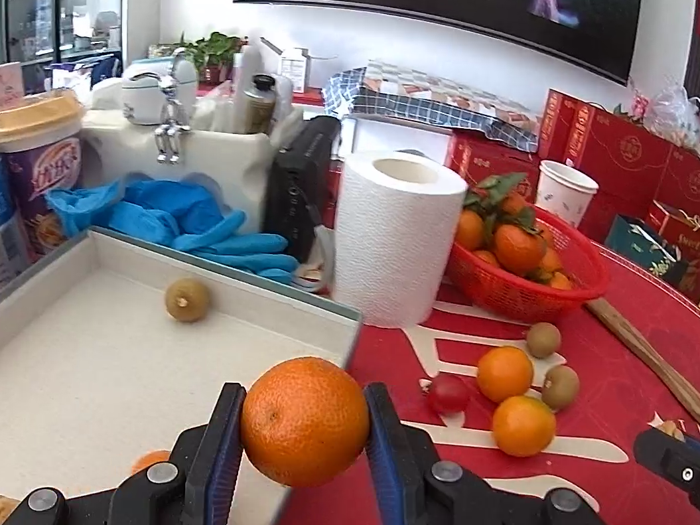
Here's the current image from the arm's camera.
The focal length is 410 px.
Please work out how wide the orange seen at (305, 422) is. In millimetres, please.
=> 35
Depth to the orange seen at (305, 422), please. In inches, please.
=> 3.8
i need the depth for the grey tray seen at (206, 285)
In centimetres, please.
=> 25.3
